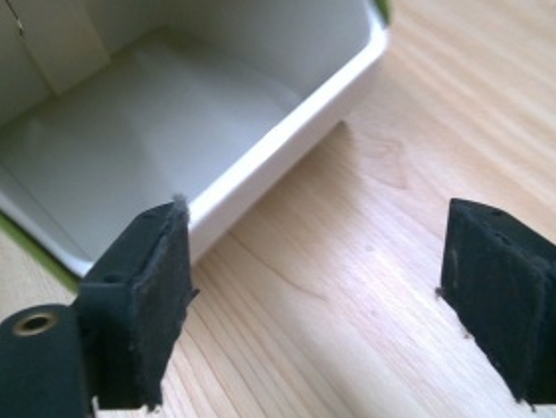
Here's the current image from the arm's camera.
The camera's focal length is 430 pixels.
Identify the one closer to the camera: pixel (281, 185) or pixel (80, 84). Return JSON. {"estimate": "pixel (281, 185)"}
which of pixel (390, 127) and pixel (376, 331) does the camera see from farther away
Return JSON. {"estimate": "pixel (390, 127)"}
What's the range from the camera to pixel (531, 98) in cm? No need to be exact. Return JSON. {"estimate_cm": 23}
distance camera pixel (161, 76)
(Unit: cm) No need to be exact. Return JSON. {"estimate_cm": 25}
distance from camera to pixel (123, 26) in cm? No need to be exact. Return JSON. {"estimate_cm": 25}
